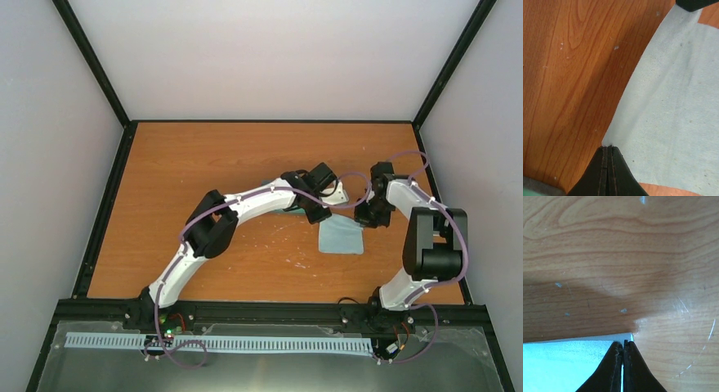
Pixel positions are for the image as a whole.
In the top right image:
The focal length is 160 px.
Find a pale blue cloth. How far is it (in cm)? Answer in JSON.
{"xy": [679, 102], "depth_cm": 13.8}
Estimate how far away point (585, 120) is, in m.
0.136
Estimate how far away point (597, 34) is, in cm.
14.0
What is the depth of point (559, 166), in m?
0.134
